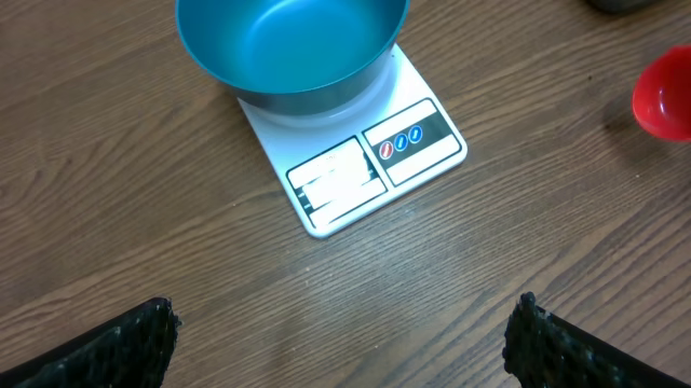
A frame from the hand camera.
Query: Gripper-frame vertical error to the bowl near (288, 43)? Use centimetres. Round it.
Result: 6 cm up
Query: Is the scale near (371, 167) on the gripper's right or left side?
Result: Right
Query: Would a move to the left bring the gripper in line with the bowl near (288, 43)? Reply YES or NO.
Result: YES
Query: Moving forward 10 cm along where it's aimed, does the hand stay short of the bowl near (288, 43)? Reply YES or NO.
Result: YES
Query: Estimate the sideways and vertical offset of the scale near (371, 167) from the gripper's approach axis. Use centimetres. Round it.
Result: 2 cm right / 4 cm down
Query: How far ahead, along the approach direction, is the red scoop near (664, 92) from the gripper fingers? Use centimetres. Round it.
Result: 19 cm
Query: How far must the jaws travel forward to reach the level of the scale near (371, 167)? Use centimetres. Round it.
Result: 20 cm
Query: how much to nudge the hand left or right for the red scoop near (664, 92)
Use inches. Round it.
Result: 9 in right
